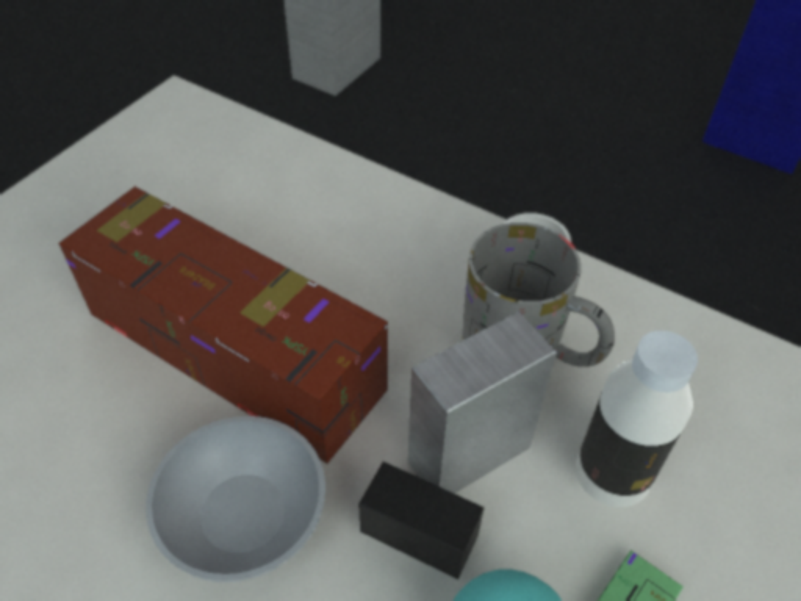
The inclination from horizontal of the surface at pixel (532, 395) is 90 deg.
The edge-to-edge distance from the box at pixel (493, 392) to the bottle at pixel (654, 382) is 3cm.
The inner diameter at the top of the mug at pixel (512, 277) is 7cm.
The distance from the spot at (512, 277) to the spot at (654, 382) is 17cm.
